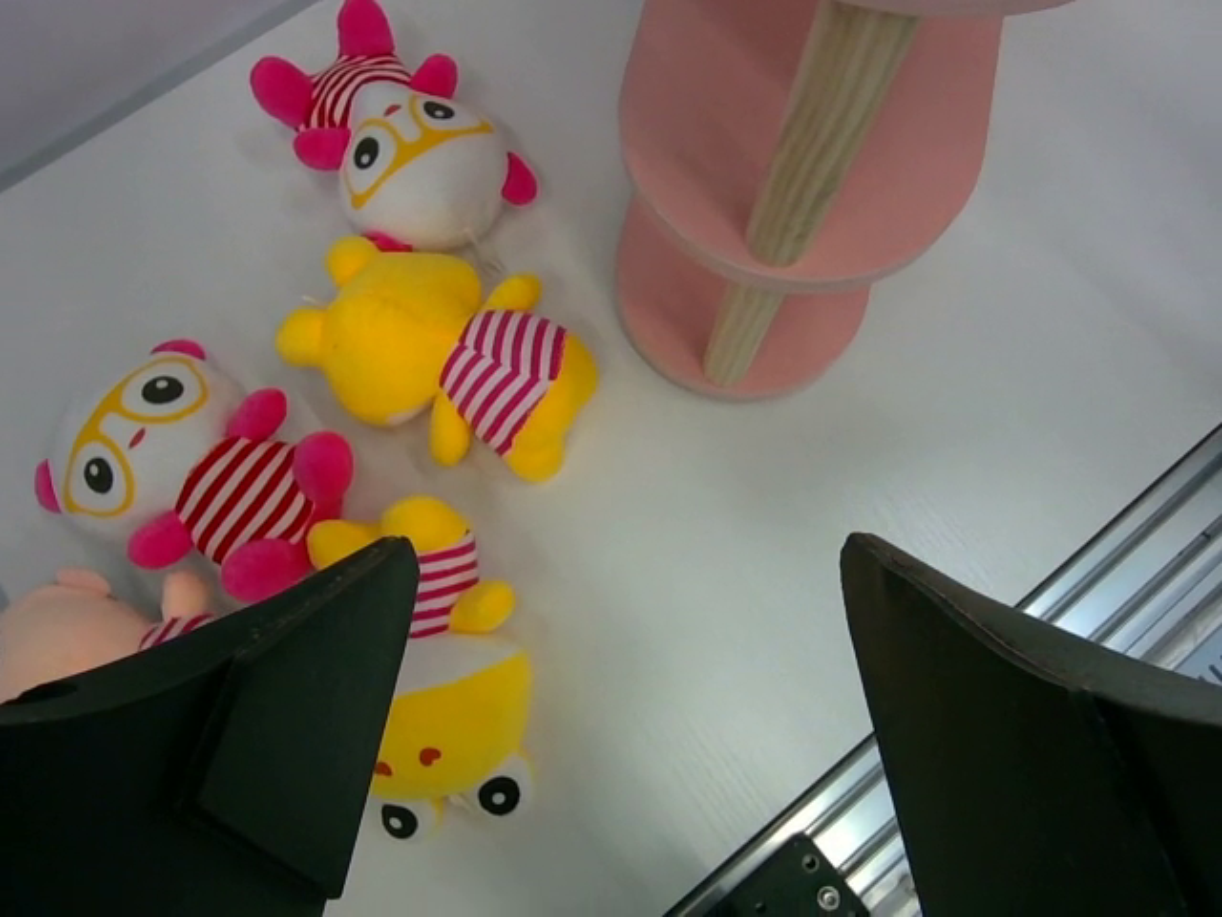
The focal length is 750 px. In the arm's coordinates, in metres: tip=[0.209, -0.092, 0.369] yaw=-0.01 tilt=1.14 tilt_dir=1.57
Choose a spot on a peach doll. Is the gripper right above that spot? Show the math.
Peach doll: pixel (67, 633)
Spot straight below the gripper: (637, 634)
Gap right in the image ≈ -0.317 m
Gap up in the image ≈ -0.005 m
Image right, in the arm's axes = (cos(yaw), sin(yaw)) = (cos(-0.01), sin(-0.01)) = (1.000, -0.010)
Image up, in the arm's axes = (-sin(yaw), cos(yaw)) = (0.010, 1.000)
Move = gap right · image right + gap up · image up = -0.317 · (1.000, -0.010) + (-0.005) · (0.010, 1.000) = (-0.317, -0.002) m
New position = tip + move = (0.209, -0.092) + (-0.317, -0.002) = (-0.108, -0.094) m
Length of the move = √((-0.317)² + (-0.002)²) = 0.317 m
Lined up (within 0.02 m)? 0.317 ≥ 0.02, so no
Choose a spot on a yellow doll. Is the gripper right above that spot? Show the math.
Yellow doll: pixel (442, 698)
Spot straight below the gripper: (637, 634)
Gap right in the image ≈ -0.106 m
Gap up in the image ≈ -0.038 m
Image right, in the arm's axes = (cos(yaw), sin(yaw)) = (cos(-0.01), sin(-0.01)) = (1.000, -0.010)
Image up, in the arm's axes = (-sin(yaw), cos(yaw)) = (0.010, 1.000)
Move = gap right · image right + gap up · image up = -0.106 · (1.000, -0.010) + (-0.038) · (0.010, 1.000) = (-0.106, -0.037) m
New position = tip + move = (0.209, -0.092) + (-0.106, -0.037) = (0.103, -0.129) m
Length of the move = √((-0.106)² + (-0.037)²) = 0.112 m
Lined up (within 0.02 m)? 0.112 ≥ 0.02, so no
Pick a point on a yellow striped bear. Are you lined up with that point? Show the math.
Yellow striped bear: pixel (449, 365)
Spot straight below the gripper: (637, 634)
Gap right in the image ≈ -0.115 m
Gap up in the image ≈ 0.157 m
Image right, in the arm's axes = (cos(yaw), sin(yaw)) = (cos(-0.01), sin(-0.01)) = (1.000, -0.010)
Image up, in the arm's axes = (-sin(yaw), cos(yaw)) = (0.010, 1.000)
Move = gap right · image right + gap up · image up = -0.115 · (1.000, -0.010) + 0.157 · (0.010, 1.000) = (-0.113, 0.158) m
New position = tip + move = (0.209, -0.092) + (-0.113, 0.158) = (0.096, 0.066) m
Length of the move = √((-0.113)² + 0.158²) = 0.194 m
Lined up (within 0.02 m)? 0.194 ≥ 0.02, so no
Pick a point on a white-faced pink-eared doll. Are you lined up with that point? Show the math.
White-faced pink-eared doll: pixel (411, 144)
Spot straight below the gripper: (637, 634)
Gap right in the image ≈ -0.144 m
Gap up in the image ≈ 0.300 m
Image right, in the arm's axes = (cos(yaw), sin(yaw)) = (cos(-0.01), sin(-0.01)) = (1.000, -0.010)
Image up, in the arm's axes = (-sin(yaw), cos(yaw)) = (0.010, 1.000)
Move = gap right · image right + gap up · image up = -0.144 · (1.000, -0.010) + 0.300 · (0.010, 1.000) = (-0.141, 0.301) m
New position = tip + move = (0.209, -0.092) + (-0.141, 0.301) = (0.068, 0.209) m
Length of the move = √((-0.141)² + 0.301²) = 0.332 m
Lined up (within 0.02 m)? 0.332 ≥ 0.02, so no
